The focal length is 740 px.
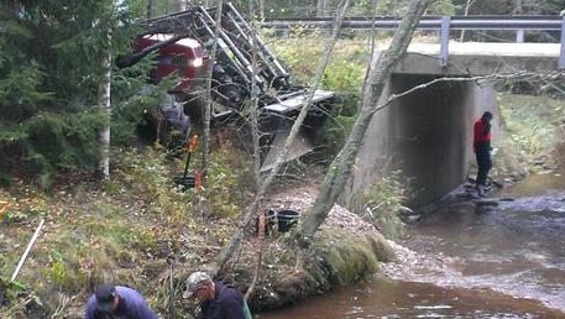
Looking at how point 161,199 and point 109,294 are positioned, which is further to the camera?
point 161,199

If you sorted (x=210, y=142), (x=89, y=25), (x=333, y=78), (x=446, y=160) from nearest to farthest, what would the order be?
(x=89, y=25)
(x=210, y=142)
(x=333, y=78)
(x=446, y=160)

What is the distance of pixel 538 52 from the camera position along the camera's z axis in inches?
659

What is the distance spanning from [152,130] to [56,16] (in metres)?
3.13

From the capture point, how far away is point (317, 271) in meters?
11.2

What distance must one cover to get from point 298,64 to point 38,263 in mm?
9096

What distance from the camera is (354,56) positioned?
1736cm

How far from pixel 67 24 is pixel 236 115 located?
411 centimetres

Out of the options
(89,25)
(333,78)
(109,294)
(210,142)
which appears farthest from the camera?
(333,78)

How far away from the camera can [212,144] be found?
43.2ft

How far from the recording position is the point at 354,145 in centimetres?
1130

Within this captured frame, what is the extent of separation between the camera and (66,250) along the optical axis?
29.1ft

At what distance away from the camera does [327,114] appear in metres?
14.3

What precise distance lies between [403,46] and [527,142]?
16.8m

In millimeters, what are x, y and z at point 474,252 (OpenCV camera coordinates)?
(3655, 1825, 14803)

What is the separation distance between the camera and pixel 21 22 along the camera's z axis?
9.67m

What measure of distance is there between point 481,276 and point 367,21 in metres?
6.58

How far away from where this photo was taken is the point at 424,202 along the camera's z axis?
1953 centimetres

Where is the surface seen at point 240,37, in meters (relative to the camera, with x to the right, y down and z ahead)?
(-0.80, -2.22, 13.78)

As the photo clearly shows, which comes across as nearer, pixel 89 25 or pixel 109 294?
pixel 109 294

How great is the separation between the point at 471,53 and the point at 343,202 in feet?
15.7

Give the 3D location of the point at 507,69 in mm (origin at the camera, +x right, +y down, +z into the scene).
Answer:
(4360, -1731, 15366)

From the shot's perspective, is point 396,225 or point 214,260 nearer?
point 214,260
